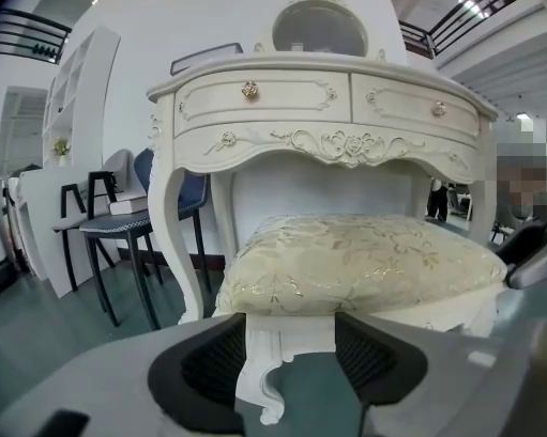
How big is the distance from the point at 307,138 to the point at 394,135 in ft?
0.61

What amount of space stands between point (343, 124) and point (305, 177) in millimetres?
422

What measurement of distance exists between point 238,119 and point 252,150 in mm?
71

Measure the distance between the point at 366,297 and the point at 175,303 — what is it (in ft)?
2.89

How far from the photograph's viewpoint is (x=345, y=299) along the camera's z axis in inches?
3.50

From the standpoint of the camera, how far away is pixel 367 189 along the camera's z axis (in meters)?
0.67

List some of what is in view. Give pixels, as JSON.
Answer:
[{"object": "stool", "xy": [358, 265]}, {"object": "white carved leg", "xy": [255, 376]}]

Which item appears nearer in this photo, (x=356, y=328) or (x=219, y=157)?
(x=356, y=328)

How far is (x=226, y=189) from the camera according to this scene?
732 mm

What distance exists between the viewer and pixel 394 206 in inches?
26.12

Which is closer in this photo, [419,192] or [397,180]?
[419,192]

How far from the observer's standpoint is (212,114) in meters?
0.30

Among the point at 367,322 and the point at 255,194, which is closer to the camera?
the point at 367,322

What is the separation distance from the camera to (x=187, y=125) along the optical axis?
0.32 metres

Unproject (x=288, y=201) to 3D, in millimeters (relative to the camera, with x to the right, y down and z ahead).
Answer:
(69, -81, 754)

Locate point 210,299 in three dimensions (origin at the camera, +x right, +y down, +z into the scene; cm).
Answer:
(-31.0, 38.1, 69.8)

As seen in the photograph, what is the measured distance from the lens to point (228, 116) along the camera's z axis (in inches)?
11.89

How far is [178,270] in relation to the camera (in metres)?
0.42
